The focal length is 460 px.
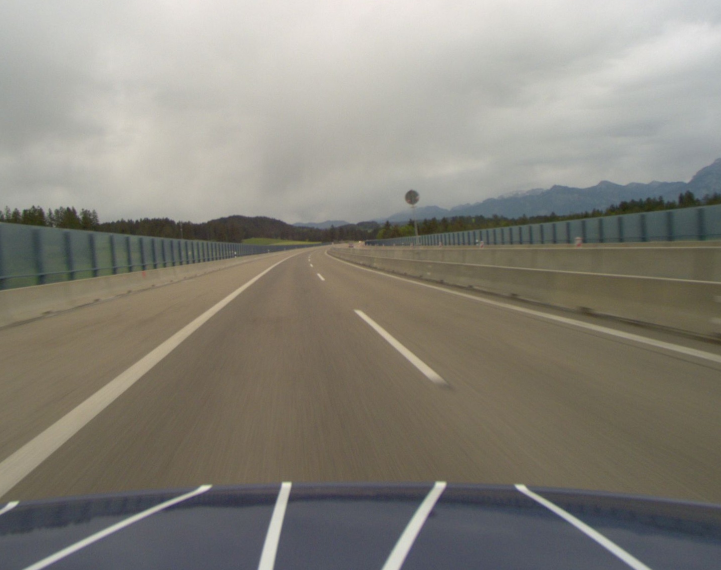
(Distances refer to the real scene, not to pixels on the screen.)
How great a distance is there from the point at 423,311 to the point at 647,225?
84.5ft

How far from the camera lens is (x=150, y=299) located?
1574cm

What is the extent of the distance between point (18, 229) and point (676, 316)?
50.8 ft

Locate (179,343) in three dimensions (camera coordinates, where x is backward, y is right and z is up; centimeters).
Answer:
(-793, -335, -106)

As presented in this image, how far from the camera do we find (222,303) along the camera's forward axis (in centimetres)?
1405

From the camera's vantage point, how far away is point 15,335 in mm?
8793

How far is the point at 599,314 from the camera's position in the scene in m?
9.82

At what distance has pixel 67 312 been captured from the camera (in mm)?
11560

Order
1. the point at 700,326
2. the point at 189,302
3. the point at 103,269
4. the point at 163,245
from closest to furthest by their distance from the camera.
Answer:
the point at 700,326
the point at 189,302
the point at 103,269
the point at 163,245

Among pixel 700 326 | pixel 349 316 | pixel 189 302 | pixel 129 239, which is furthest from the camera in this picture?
pixel 129 239

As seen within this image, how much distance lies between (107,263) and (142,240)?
4694 millimetres

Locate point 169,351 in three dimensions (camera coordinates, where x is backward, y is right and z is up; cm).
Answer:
(-733, -326, -112)

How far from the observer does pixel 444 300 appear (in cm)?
1435

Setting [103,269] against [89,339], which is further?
[103,269]

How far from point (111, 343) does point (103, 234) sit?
12007 millimetres

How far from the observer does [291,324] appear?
993 centimetres

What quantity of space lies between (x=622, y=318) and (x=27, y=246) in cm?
1503

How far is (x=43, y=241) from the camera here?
43.8 feet

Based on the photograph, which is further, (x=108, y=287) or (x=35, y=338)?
(x=108, y=287)

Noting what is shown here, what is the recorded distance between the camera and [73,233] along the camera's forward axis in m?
15.3

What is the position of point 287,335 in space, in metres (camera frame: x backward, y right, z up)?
(-8.75, -1.50, -0.96)

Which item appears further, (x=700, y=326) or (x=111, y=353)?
(x=700, y=326)

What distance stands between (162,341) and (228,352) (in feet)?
5.85
